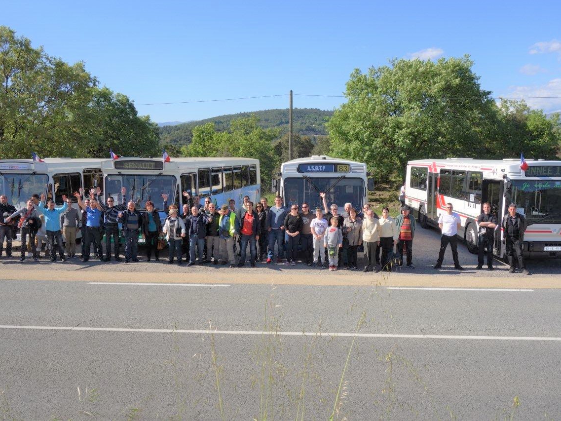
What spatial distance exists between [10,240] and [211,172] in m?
6.72

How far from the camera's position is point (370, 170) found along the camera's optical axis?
32.8 m

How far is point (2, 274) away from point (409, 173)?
63.5ft

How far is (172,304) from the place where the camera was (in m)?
8.90

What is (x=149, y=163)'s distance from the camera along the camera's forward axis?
14.0 m

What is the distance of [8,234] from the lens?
43.9ft

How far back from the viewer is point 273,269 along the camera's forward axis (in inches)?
485

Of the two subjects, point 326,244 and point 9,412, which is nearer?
point 9,412

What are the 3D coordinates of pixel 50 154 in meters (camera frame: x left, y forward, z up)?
(12.17, 24.63, 2.97)

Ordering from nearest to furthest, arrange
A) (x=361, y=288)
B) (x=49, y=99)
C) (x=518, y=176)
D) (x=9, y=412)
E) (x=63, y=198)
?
1. (x=9, y=412)
2. (x=361, y=288)
3. (x=518, y=176)
4. (x=63, y=198)
5. (x=49, y=99)

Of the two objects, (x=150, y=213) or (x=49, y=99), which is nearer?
(x=150, y=213)

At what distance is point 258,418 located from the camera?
4696 millimetres

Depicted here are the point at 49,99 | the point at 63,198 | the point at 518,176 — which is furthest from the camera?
the point at 49,99

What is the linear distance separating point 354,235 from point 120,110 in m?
43.5

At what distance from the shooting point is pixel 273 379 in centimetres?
522

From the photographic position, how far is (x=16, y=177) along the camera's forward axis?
1513 centimetres

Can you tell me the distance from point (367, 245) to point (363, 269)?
0.78 meters

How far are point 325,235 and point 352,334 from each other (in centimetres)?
518

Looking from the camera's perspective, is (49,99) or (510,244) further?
(49,99)

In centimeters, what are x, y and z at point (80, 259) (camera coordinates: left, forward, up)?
(579, 1350, -142)

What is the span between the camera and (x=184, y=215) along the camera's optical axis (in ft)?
42.6

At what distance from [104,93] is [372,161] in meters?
31.2

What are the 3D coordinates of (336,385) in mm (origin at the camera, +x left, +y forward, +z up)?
(-650, 5420, -2034)
